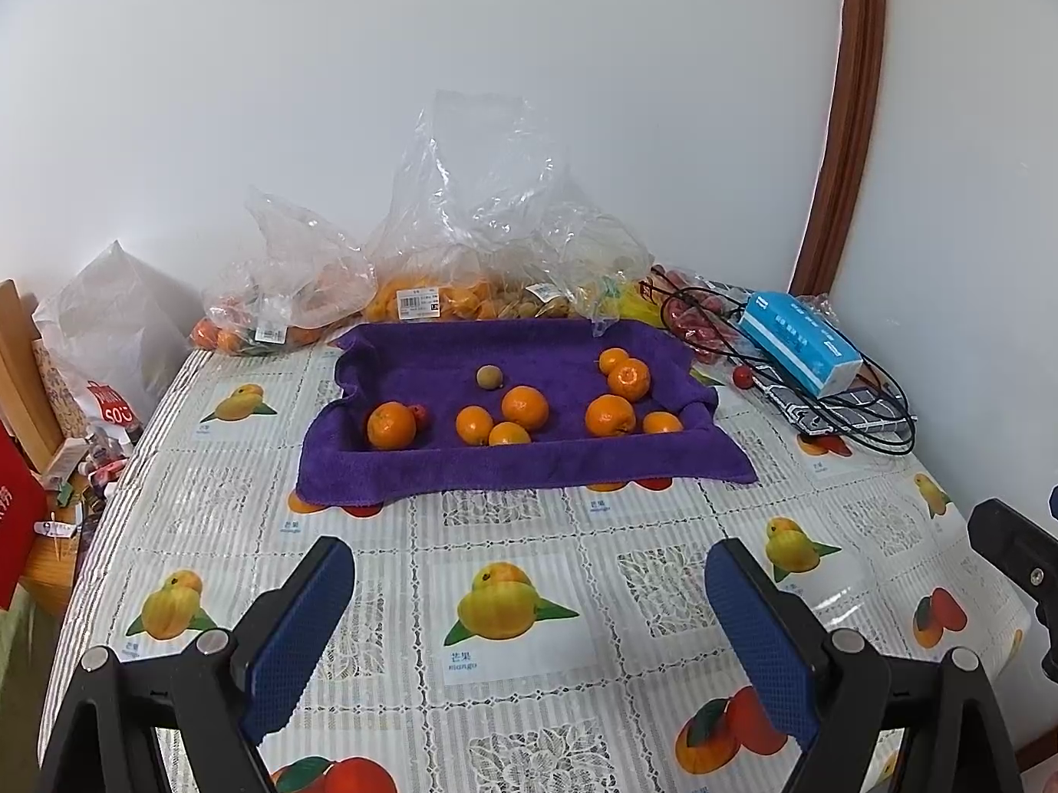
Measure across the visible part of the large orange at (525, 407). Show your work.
True size ≈ 4.3 cm
Opposite edges: (504, 396), (547, 418)
Size in pixels = sqrt((547 - 504)^2 + (418 - 396)^2) = 48 px
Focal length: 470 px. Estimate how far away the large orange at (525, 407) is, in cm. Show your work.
Distance = focal length * true size / size in pixels = 470 * 4.3 / 48 = 42.1 cm
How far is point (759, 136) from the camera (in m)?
0.58
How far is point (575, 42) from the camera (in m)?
0.47
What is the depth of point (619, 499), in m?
0.38
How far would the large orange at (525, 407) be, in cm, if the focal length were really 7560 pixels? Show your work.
Distance = focal length * true size / size in pixels = 7560 * 4.3 / 48 = 677.2 cm
